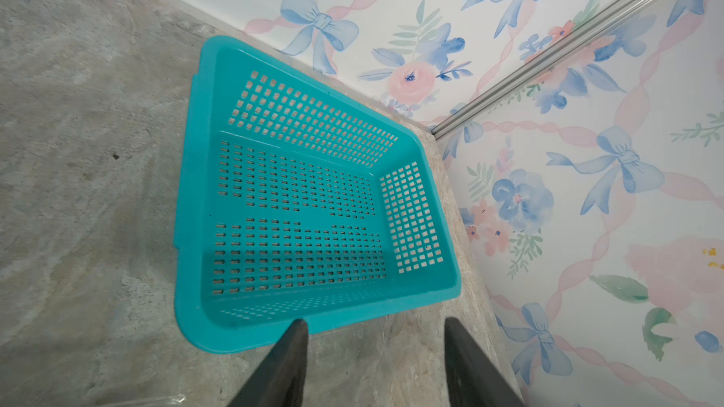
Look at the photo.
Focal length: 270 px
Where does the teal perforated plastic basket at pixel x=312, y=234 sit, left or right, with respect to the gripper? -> left
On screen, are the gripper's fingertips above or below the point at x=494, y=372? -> above
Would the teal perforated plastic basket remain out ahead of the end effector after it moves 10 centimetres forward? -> yep
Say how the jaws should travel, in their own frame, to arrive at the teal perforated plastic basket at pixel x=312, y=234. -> 8.8 centimetres left; 14.2 centimetres down; 23.0 centimetres forward
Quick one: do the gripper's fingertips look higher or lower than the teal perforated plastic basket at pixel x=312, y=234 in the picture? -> lower
